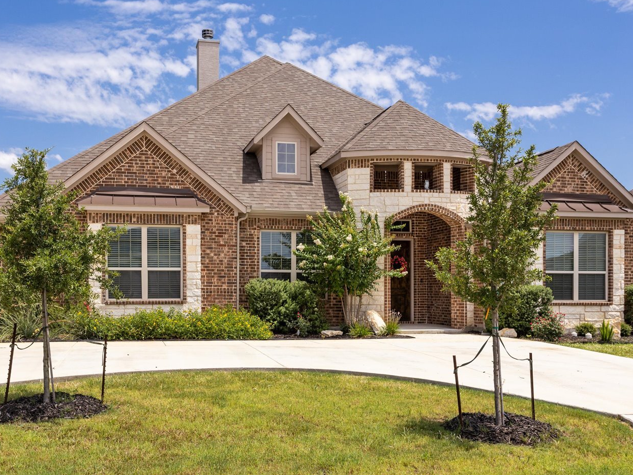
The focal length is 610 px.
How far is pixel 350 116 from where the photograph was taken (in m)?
23.1

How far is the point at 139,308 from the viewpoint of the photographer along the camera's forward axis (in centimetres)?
1615

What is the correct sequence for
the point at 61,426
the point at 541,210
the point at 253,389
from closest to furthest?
the point at 61,426, the point at 253,389, the point at 541,210

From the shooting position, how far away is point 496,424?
706 cm

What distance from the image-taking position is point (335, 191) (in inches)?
761

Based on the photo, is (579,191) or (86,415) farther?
(579,191)

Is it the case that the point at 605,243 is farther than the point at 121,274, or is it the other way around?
the point at 605,243

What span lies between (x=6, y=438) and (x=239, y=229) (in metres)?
11.4

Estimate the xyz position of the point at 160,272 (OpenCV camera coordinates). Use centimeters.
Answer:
(-428, 96, 1658)

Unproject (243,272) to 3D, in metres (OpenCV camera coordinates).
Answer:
(-2.14, 1.02, 17.68)

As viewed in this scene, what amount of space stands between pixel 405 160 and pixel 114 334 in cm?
935

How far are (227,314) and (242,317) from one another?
0.44 metres

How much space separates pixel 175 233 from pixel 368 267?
17.7ft

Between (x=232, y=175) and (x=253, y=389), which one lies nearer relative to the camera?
(x=253, y=389)

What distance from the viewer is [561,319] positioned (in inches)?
710

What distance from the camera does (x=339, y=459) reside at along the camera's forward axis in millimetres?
6018

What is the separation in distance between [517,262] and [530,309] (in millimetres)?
11428

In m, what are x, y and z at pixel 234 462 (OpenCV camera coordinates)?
(-0.80, 2.18, 5.87)

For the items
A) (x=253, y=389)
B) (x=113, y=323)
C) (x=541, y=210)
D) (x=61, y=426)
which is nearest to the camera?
(x=61, y=426)

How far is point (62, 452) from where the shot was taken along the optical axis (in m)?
6.13

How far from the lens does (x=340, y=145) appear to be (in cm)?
2108

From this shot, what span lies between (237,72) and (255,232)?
30.2 ft

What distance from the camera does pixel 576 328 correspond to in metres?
18.0
